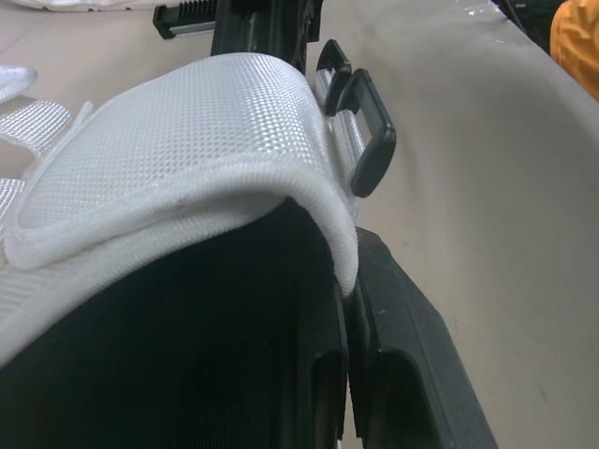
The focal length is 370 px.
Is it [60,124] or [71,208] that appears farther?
[60,124]

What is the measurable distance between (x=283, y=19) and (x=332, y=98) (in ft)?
0.173

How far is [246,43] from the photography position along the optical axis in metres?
0.129

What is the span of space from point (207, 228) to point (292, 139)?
0.84 inches

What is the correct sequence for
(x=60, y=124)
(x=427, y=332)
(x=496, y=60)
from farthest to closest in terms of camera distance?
(x=496, y=60) → (x=60, y=124) → (x=427, y=332)

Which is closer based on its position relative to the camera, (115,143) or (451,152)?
(115,143)

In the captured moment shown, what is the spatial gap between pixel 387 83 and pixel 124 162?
221 millimetres

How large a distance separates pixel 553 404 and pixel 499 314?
30 millimetres

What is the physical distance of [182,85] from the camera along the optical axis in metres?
0.087

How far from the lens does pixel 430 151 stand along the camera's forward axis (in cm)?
19.4

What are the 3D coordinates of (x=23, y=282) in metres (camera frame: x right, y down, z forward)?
(-0.048, 0.010, 0.063)

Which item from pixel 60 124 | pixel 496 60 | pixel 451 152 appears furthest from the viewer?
pixel 496 60

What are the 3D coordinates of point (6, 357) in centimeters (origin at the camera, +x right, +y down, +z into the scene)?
(-5.0, 2.3, 6.2)

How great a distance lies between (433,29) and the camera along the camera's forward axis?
308mm

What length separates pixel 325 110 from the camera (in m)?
0.105

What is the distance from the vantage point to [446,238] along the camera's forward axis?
0.152 metres

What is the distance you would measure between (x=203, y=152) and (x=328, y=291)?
1.25 inches

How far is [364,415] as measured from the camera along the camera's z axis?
6.4 centimetres

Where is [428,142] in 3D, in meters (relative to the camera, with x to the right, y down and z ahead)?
(0.068, -0.044, 0.198)

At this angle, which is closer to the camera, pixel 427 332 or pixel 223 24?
pixel 427 332

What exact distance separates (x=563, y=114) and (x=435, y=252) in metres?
0.135

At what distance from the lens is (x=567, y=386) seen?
0.108m

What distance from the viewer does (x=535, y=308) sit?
0.127 meters
